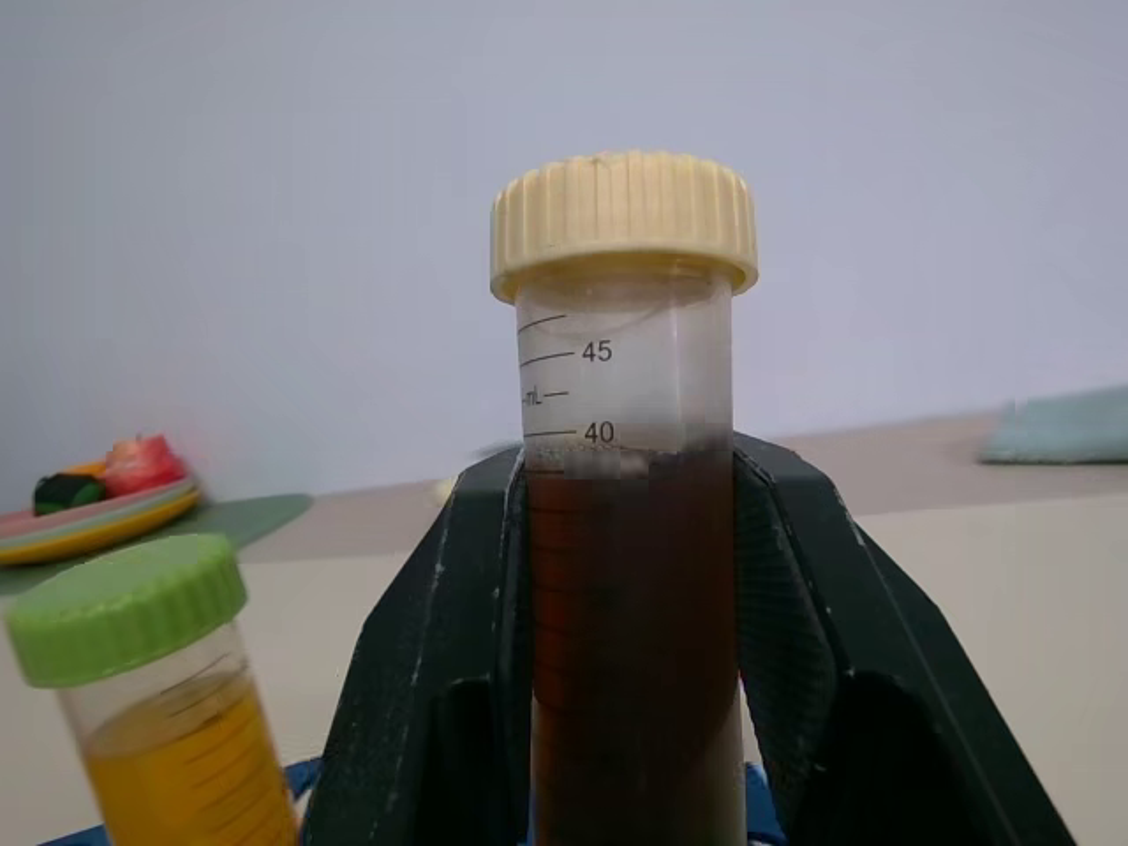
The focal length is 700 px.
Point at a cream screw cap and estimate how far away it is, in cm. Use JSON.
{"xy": [601, 203], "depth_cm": 7.5}
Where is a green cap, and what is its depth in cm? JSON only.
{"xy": [131, 607], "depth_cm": 10.9}
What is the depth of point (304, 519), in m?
0.64
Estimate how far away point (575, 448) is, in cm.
7.9
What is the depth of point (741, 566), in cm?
8.3
